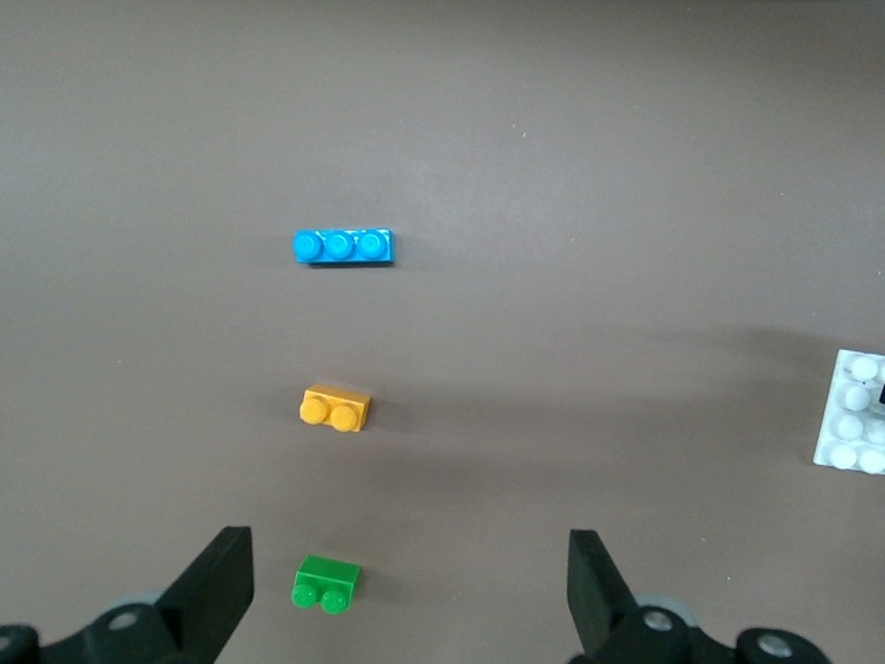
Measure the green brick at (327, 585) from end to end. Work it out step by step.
True size ≈ 6.4 cm
Endpoints: (295, 579), (354, 591)
Size in pixels = √((354 - 295)² + (591 - 579)²) = 60 px
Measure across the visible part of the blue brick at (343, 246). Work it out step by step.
True size ≈ 9.6 cm
Endpoints: (293, 248), (393, 246)
Size in pixels = √((393 - 293)² + (248 - 246)²) = 100 px
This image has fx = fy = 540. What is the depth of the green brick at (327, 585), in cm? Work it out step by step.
Depth = focal length · true size / size in pixels = 540 · 6.4 / 60 = 57.6 cm
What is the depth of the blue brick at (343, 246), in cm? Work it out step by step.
Depth = focal length · true size / size in pixels = 540 · 9.6 / 100 = 51.8 cm
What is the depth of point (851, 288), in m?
0.562
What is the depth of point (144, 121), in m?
0.560
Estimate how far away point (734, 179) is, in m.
0.553
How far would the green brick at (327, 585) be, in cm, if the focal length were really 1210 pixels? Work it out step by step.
Depth = focal length · true size / size in pixels = 1210 · 6.4 / 60 = 129.1 cm
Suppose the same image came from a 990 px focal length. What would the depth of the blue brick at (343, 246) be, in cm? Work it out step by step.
Depth = focal length · true size / size in pixels = 990 · 9.6 / 100 = 95.0 cm
